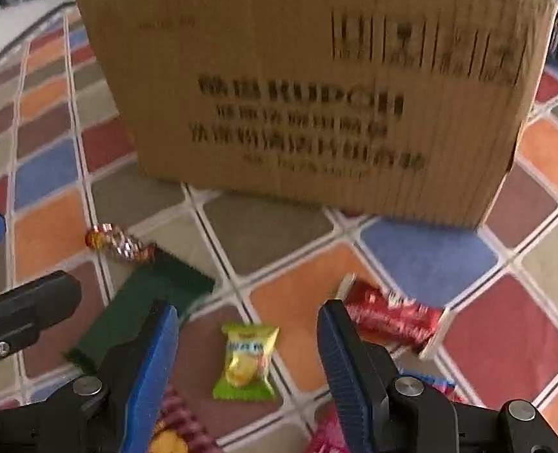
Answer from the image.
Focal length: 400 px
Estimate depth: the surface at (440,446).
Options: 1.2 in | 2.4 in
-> 2.4 in
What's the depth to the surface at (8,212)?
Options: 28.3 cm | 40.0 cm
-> 28.3 cm
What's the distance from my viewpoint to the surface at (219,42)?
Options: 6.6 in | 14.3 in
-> 6.6 in
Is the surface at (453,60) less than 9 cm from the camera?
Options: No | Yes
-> No
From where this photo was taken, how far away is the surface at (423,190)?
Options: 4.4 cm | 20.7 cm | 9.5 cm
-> 20.7 cm
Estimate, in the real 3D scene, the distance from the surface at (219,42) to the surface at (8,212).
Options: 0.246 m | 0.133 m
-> 0.246 m
